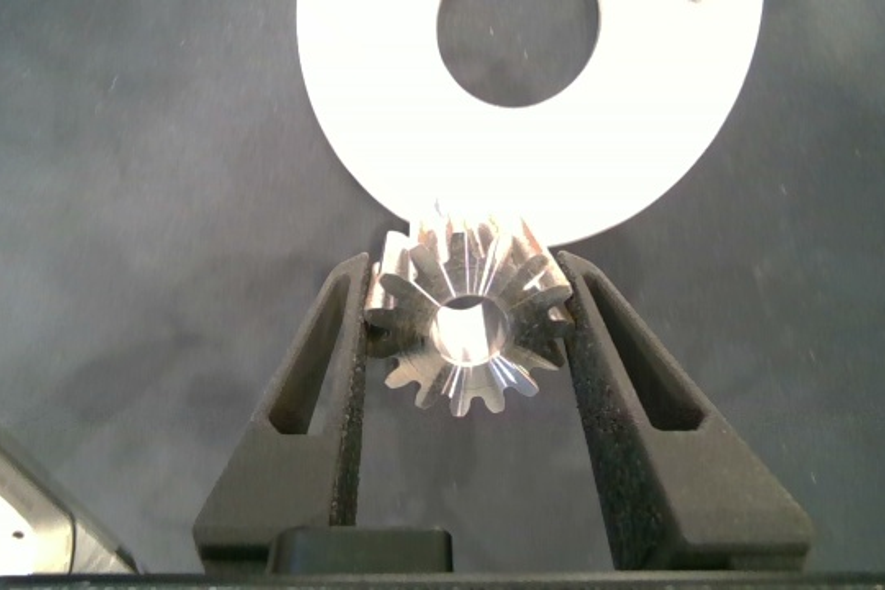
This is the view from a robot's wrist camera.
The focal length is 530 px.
On screen, must the white disc at pixel (571,161) move down or up to reach the small silvery planetary gear at pixel (458,336)?
Down

Is the small silvery planetary gear at pixel (458,336) narrow enough for a 18 millimetres grip?
No

